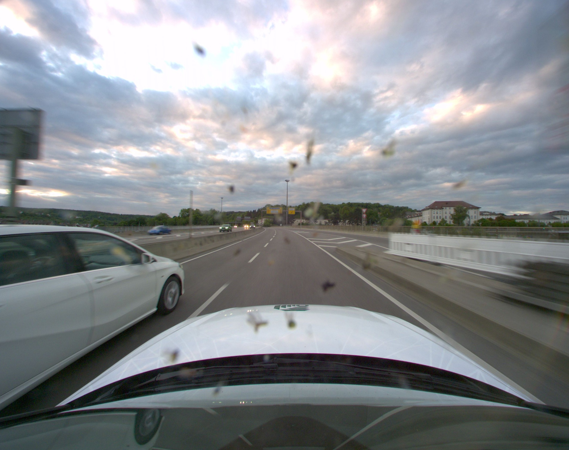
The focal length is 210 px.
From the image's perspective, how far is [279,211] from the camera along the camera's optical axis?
77.5 metres

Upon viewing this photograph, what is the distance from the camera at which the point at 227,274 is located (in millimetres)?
6620

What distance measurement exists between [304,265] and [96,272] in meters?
6.32

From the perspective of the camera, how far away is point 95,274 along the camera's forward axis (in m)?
2.18

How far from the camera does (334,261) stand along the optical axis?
343 inches

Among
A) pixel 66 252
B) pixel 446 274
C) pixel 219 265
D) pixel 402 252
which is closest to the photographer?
pixel 66 252

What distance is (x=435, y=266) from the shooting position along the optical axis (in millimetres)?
6143

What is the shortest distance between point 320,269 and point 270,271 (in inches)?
66.7

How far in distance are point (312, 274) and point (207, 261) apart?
506 centimetres

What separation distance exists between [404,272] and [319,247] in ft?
29.5

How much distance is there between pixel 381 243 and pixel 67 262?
1658 cm

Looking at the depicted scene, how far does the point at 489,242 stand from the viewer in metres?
5.87

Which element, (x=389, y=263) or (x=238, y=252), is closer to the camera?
(x=389, y=263)

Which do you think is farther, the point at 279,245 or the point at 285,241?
the point at 285,241

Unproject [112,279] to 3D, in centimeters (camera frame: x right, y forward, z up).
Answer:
(-215, 260, -67)

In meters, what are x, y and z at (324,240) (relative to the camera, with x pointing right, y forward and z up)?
(3.41, 20.39, -1.53)

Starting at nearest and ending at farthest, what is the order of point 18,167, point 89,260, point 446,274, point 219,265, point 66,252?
point 66,252, point 89,260, point 446,274, point 219,265, point 18,167

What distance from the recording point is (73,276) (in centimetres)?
221

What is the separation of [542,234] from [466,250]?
11404 mm

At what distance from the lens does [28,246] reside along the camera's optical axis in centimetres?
186

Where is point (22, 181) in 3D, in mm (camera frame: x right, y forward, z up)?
(-15369, 12294, 2418)

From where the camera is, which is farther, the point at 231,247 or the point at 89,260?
the point at 231,247

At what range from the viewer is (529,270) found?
297cm
